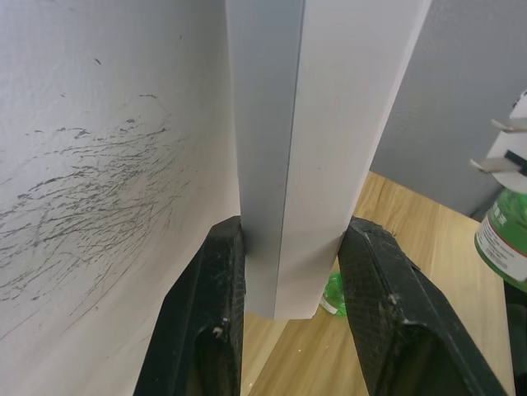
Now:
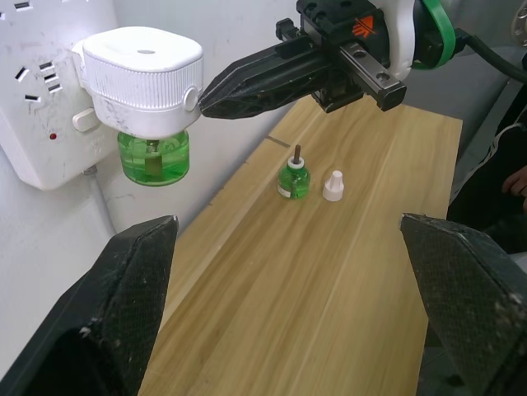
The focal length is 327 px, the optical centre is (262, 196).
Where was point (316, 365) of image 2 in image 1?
out of view
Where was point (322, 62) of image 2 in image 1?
out of view
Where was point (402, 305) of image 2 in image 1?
out of view
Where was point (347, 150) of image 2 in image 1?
hidden
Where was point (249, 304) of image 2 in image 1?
out of view
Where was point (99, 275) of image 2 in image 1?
on the gripper
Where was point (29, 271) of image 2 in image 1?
out of view
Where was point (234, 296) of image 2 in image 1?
out of view
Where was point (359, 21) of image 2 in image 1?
out of view
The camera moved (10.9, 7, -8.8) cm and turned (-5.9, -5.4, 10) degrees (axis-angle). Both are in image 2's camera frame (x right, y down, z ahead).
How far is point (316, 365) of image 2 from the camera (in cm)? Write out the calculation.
Same point in image 1: out of view, so can't triangulate
Estimated depth ≈ 31.0 cm
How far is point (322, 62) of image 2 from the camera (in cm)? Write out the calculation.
Same point in image 1: out of view, so can't triangulate
Estimated depth ≈ 17.4 cm
